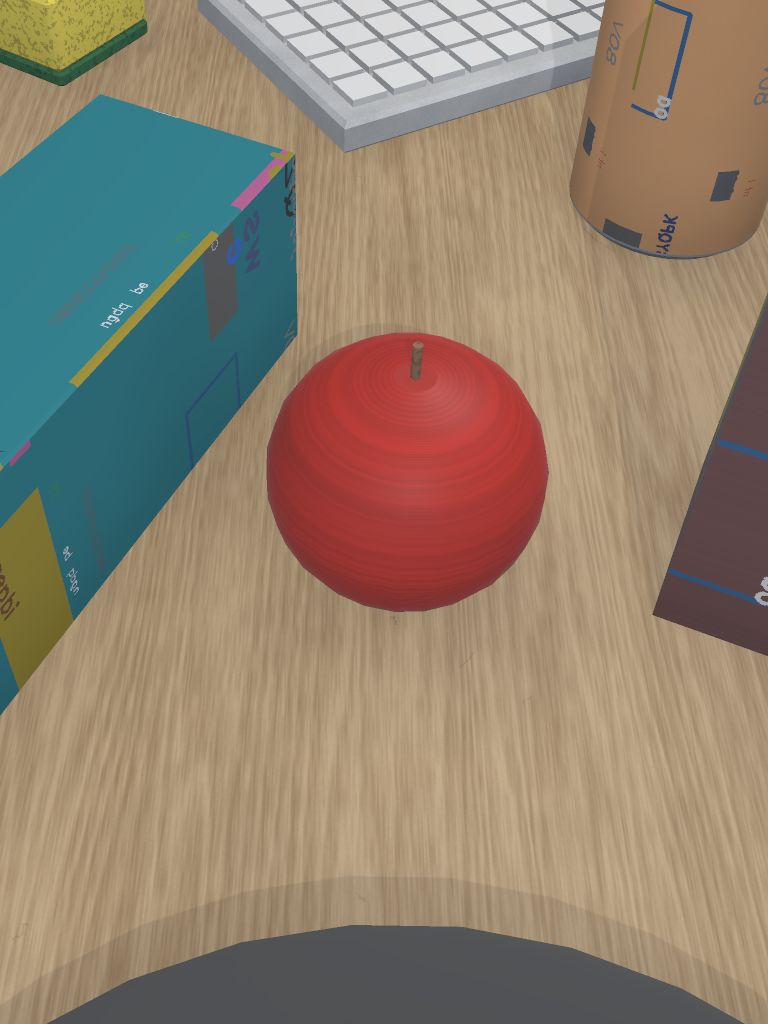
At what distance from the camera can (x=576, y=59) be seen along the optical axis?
49.8 centimetres

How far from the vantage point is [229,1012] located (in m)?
0.24

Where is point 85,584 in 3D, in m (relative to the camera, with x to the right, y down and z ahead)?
(-0.080, 0.019, 0.312)

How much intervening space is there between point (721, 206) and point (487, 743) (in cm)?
22.2

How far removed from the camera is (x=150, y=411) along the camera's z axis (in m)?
0.31

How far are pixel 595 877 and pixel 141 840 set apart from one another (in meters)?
0.11

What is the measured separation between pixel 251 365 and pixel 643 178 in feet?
0.51

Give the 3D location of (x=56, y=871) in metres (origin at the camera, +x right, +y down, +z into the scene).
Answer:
(-0.076, 0.083, 0.269)

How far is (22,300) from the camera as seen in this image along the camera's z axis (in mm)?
291

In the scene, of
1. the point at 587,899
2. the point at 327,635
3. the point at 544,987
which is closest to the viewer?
the point at 544,987

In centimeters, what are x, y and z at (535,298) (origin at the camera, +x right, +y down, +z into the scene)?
(5.4, -7.6, 41.2)

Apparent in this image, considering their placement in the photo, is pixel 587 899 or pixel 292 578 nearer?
pixel 587 899

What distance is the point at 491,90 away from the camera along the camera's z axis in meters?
0.48

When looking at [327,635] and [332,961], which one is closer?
[332,961]

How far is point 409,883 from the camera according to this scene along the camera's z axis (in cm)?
27.1

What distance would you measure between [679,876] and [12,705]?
0.557 feet

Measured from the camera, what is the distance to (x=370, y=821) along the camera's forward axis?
280 millimetres

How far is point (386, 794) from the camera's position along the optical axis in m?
0.28

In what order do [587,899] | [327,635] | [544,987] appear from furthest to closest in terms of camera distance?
1. [327,635]
2. [587,899]
3. [544,987]

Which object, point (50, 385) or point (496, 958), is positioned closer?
point (496, 958)

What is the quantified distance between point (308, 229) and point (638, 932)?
27.4 cm

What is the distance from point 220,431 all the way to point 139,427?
5.3 centimetres

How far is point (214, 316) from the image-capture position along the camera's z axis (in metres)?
0.33
